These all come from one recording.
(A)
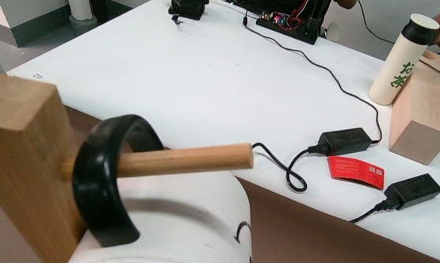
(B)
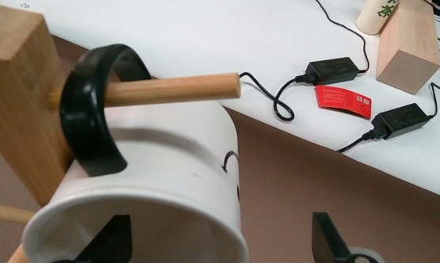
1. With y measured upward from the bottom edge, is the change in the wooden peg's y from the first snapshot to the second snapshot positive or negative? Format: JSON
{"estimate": "positive"}
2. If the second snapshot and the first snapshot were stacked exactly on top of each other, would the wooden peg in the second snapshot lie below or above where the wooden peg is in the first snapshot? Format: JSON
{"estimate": "above"}
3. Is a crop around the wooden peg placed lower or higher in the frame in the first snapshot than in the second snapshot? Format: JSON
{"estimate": "lower"}
